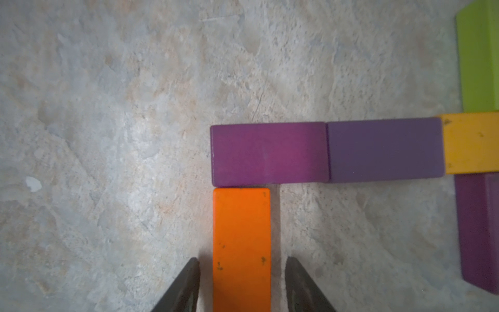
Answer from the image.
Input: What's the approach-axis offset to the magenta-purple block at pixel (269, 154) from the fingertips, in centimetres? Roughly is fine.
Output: about 2 cm
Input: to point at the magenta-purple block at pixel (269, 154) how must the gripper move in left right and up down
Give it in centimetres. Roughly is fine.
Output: right: 1 cm and up: 5 cm
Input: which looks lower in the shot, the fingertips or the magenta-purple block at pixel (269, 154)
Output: the fingertips
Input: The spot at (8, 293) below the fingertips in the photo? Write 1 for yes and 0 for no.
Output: 1
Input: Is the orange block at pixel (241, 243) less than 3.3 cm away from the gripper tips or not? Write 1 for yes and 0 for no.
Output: 1
